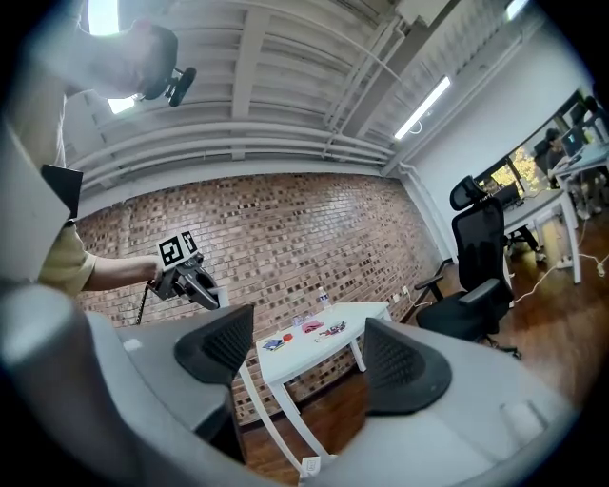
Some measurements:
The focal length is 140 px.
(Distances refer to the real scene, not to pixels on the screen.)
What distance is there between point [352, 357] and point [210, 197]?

About 2.11 meters, straight-line.

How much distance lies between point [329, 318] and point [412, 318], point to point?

1.45 meters or so.

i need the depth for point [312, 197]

Maybe 1.73 meters.

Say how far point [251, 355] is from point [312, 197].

1.72 meters or so.

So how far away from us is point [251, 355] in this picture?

It's about 0.89 meters away.

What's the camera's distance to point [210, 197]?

Estimated at 1.26 meters.

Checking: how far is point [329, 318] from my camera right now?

0.96 meters from the camera.

